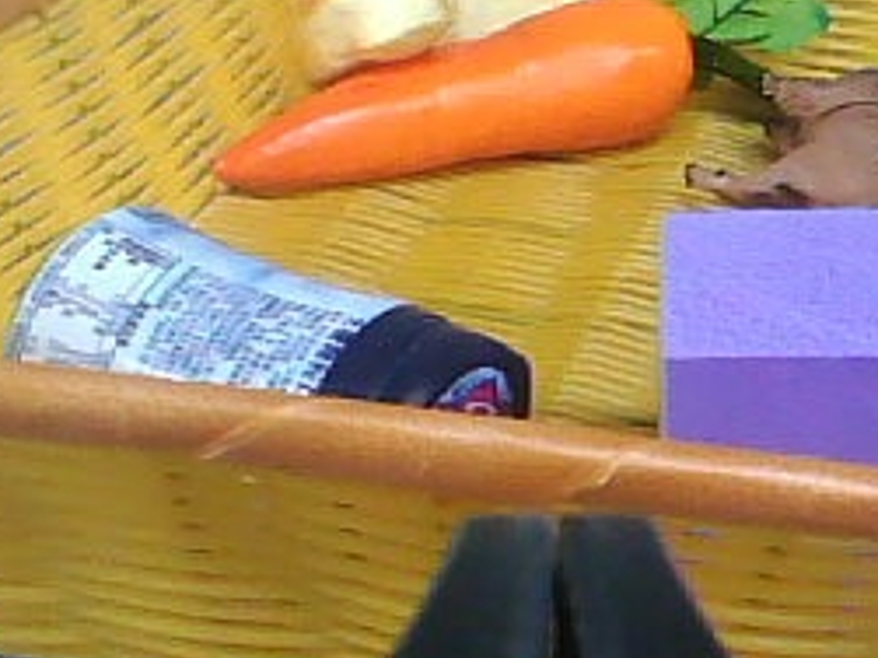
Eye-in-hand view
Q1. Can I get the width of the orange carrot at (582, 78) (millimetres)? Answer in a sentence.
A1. For the orange carrot at (582, 78), the width is 32 millimetres.

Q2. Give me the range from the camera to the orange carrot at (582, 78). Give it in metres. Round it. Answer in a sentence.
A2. The orange carrot at (582, 78) lies at roughly 0.47 metres from the camera.

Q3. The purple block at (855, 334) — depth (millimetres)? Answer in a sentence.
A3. The purple block at (855, 334) has a depth from the camera of 264 millimetres.

